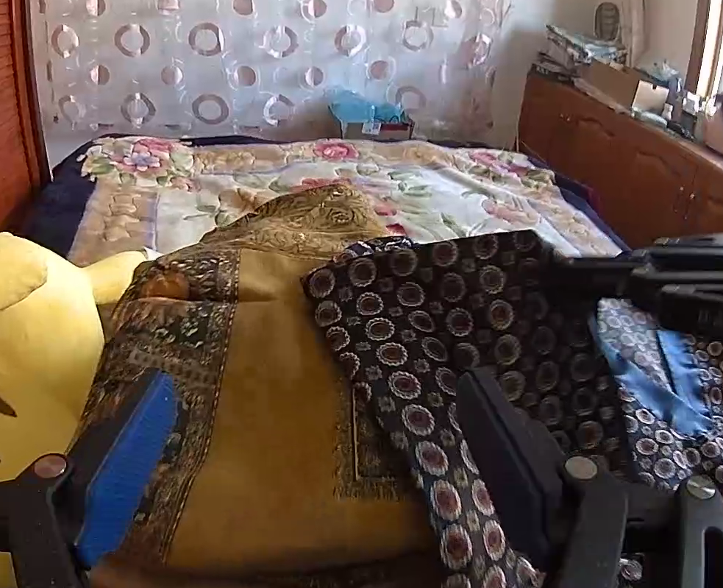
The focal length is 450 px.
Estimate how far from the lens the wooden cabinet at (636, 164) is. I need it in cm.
143.8 centimetres
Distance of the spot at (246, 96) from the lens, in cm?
174.3 centimetres
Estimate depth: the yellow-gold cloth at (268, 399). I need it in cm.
19.2 centimetres
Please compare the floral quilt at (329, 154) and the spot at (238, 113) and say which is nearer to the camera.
The floral quilt at (329, 154)
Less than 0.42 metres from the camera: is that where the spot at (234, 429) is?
Yep
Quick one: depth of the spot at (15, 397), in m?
0.303 metres
